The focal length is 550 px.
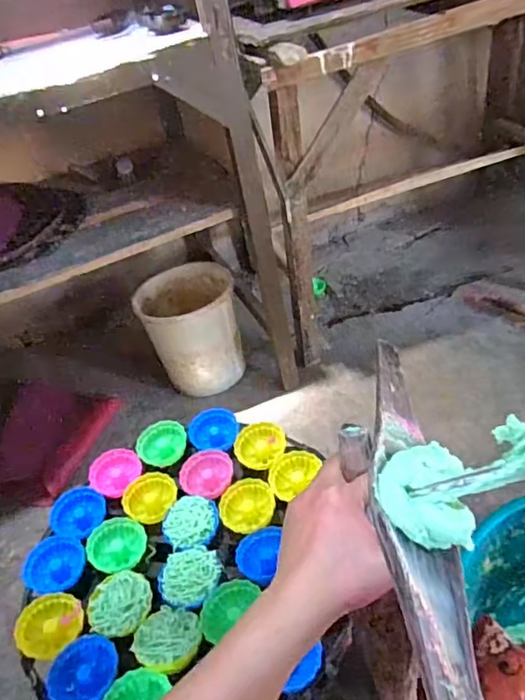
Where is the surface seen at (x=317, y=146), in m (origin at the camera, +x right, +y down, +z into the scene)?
(0.101, -0.375, 1.012)

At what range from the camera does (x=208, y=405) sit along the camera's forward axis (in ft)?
4.26

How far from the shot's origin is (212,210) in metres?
1.03

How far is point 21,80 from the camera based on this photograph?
80.1 centimetres

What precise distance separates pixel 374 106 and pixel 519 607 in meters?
1.31

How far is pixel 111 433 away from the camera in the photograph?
4.290ft

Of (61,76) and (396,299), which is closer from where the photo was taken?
(61,76)

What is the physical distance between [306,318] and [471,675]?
3.261ft

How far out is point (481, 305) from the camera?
1.42 m

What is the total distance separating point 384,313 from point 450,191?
550mm

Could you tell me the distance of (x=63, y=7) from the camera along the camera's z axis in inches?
48.27

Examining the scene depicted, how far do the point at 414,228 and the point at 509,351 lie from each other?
668mm

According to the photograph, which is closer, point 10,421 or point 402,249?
point 10,421

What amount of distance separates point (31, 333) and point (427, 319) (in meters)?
0.98

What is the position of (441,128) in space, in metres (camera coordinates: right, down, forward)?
(0.545, -0.675, 1.678)

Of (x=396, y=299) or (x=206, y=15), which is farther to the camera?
(x=396, y=299)

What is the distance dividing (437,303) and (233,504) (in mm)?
1027

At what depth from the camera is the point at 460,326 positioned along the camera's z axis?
1.32 m

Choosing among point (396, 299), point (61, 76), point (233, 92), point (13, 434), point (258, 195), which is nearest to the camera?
point (61, 76)

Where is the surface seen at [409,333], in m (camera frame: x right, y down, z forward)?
(0.367, -0.042, 1.371)

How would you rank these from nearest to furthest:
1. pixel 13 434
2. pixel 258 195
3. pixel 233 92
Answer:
pixel 233 92 < pixel 258 195 < pixel 13 434

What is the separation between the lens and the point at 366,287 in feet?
5.35

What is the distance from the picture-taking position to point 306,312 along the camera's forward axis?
123.0cm
